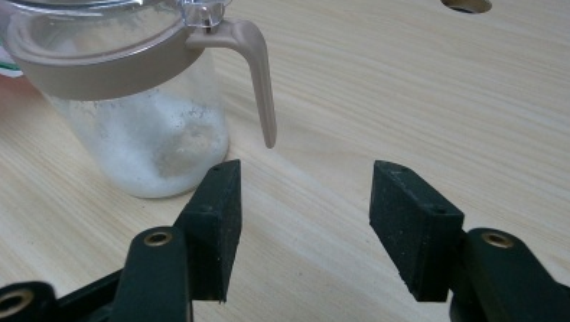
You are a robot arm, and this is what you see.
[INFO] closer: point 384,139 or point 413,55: point 384,139
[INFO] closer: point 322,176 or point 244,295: point 244,295
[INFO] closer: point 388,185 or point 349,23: point 388,185
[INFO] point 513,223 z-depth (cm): 17.2
